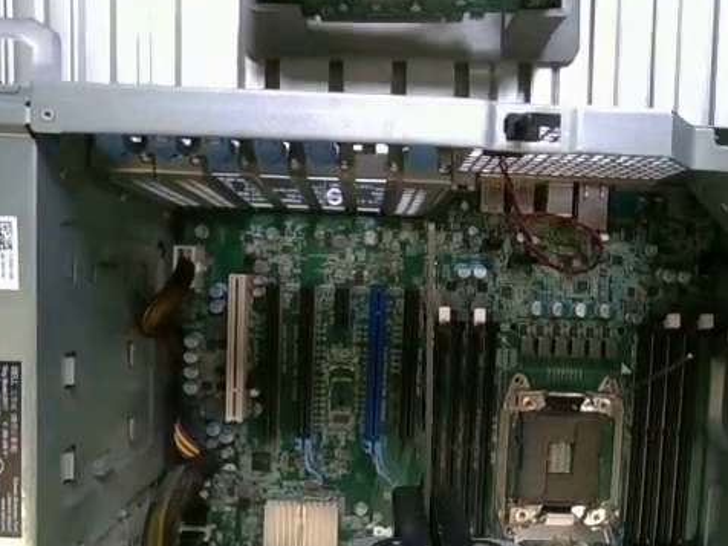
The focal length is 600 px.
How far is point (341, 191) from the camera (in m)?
0.290
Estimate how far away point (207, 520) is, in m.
0.363
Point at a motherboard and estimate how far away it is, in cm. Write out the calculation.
Location: (477, 352)
Endpoints: (180, 383), (700, 373)
Size in pixels = √((700 − 180)² + (383 − 373)²) = 520 px
Actual size ≈ 31.4 cm
Distance = focal length × actual size ÷ size in pixels = 600 × 31.4 ÷ 520 = 36.2 cm
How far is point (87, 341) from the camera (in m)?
0.256
